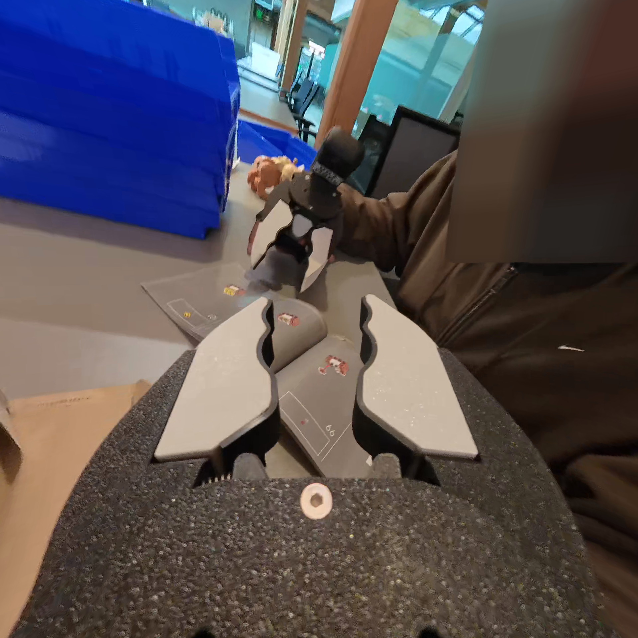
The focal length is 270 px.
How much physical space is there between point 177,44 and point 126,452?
358 mm

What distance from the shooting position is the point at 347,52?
4.670 ft

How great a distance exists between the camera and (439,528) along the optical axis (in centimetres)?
4.6

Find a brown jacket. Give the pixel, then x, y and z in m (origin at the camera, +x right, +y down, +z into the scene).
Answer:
(517, 345), at (0.217, 0.029, 0.292)

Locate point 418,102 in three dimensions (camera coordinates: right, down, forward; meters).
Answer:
(1.458, -3.167, 3.922)

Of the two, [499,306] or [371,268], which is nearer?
[499,306]

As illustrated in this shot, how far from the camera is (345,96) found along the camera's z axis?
1548mm

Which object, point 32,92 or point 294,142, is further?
point 294,142

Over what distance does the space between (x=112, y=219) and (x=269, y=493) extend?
0.443m

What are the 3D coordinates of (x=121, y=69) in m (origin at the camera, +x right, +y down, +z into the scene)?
(-0.190, -0.241, 0.258)

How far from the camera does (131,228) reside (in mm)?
366

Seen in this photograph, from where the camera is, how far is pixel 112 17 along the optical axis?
9.28 inches

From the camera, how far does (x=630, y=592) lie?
177mm

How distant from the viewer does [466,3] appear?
3.578 metres

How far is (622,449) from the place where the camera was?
0.215 m

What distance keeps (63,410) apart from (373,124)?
1956 mm

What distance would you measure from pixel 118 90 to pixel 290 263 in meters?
0.268

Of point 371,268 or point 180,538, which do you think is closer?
point 180,538
